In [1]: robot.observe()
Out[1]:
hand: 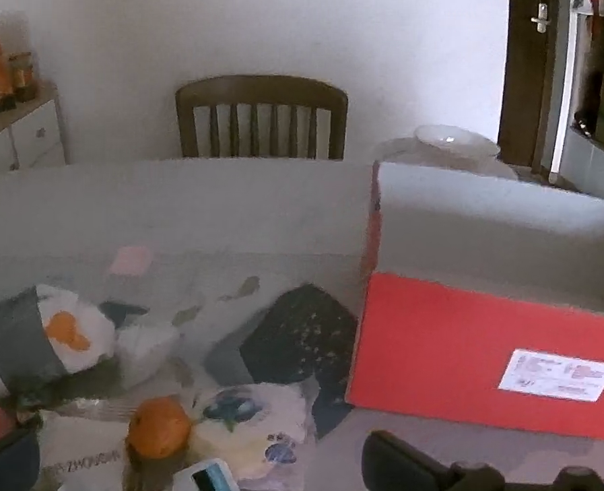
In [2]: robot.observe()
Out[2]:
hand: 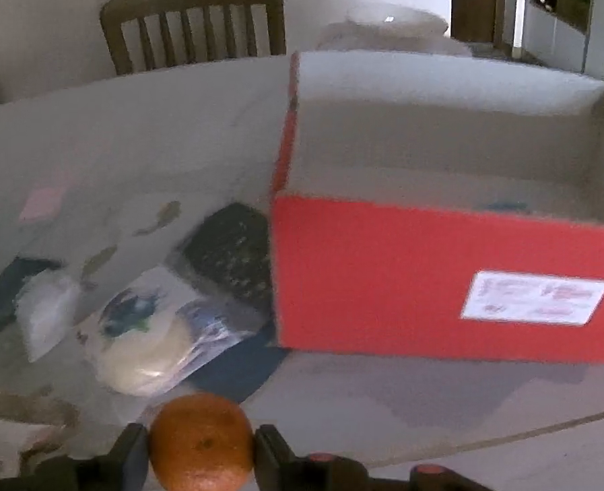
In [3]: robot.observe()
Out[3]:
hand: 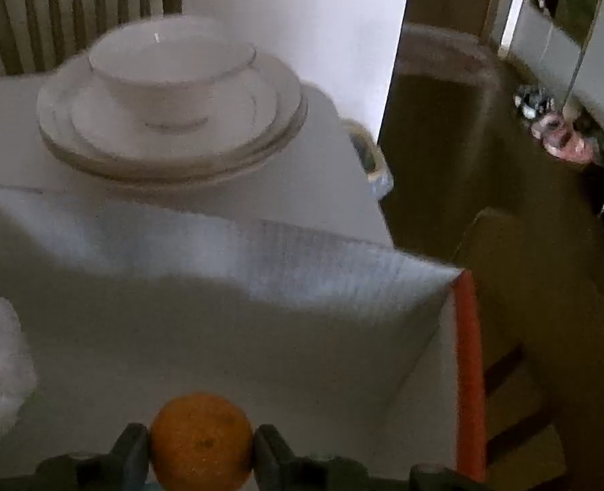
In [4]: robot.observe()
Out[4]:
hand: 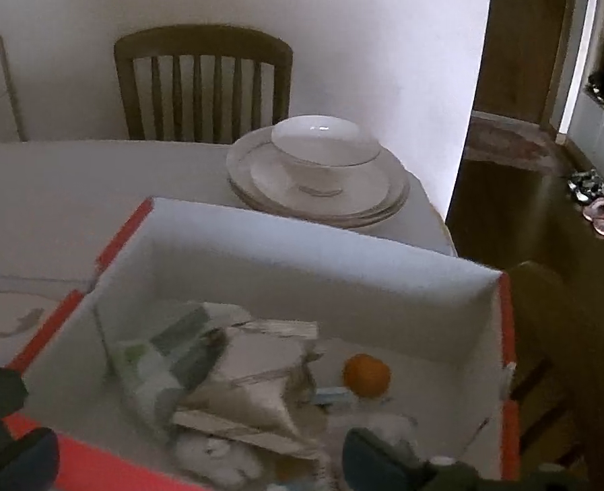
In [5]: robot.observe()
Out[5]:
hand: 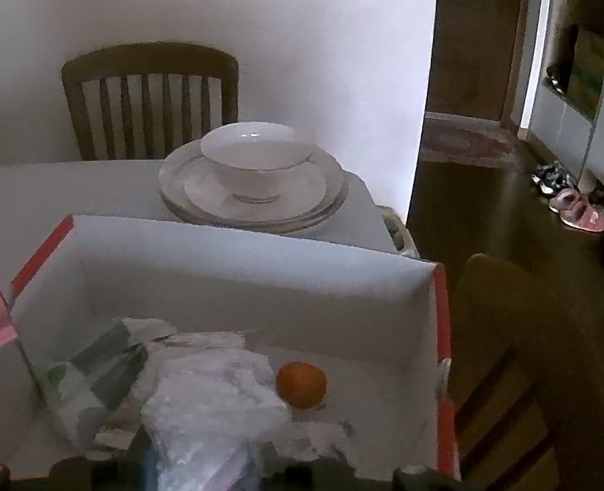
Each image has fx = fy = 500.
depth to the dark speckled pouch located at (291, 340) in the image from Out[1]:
40.2 cm
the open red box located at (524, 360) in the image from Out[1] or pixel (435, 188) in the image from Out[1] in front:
the open red box located at (524, 360) in the image from Out[1]
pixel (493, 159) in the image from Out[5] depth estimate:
255.8 cm
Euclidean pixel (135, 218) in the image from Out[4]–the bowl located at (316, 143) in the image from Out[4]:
23.4 cm
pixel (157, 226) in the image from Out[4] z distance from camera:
38.5 cm
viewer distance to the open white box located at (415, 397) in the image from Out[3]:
19.5 cm
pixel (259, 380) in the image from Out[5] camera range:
11.6 cm
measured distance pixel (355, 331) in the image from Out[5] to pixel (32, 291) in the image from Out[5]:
23.5 cm
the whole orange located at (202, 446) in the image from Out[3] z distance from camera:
11.7 cm
